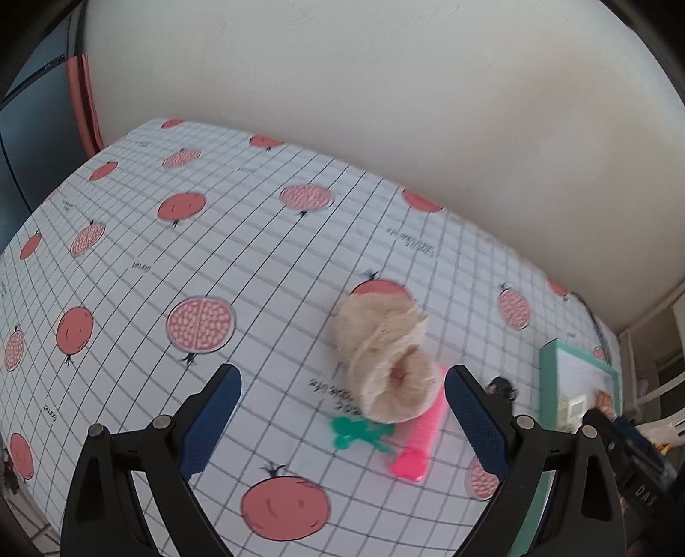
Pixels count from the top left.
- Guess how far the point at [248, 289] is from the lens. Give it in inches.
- 9.8 inches.
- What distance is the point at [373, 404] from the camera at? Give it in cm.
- 18.7 centimeters.
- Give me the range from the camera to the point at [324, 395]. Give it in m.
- 0.211 meters.
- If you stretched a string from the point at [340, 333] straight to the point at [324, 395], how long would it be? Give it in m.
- 0.055 meters.
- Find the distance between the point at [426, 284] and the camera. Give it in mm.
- 295 millimeters.
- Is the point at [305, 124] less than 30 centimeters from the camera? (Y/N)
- N.
